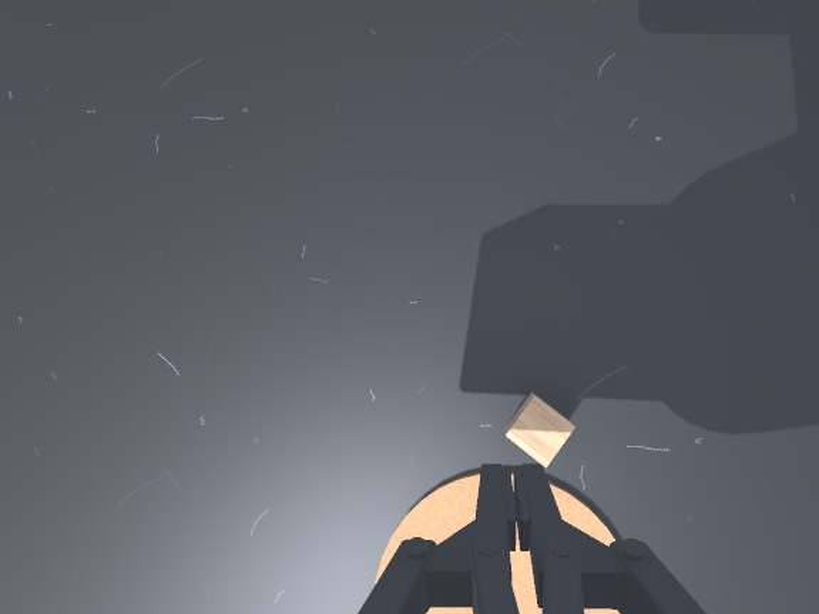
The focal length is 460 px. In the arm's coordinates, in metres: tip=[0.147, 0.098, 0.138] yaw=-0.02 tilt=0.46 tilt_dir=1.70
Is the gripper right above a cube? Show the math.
Cube: pixel (539, 429)
Going straight down, the gripper lands at: (510, 439)
Gap right in the image ≈ 0.011 m
Gap up in the image ≈ 0.007 m
Image right, in the arm's axes = (cos(yaw), sin(yaw)) = (cos(-0.02), sin(-0.02)) = (1.000, -0.020)
Image up, in the arm's axes = (-sin(yaw), cos(yaw)) = (0.020, 1.000)
Move = gap right × image right + gap up × image up = 0.011 × (1.000, -0.020) + 0.007 × (0.020, 1.000) = (0.011, 0.007) m
Target = tip + move = (0.147, 0.098) + (0.011, 0.007) = (0.158, 0.105) m
Distance to move = √(0.011² + 0.007²) = 0.013 m
Lined up (within 0.02 m)? 0.013 < 0.02, so yes
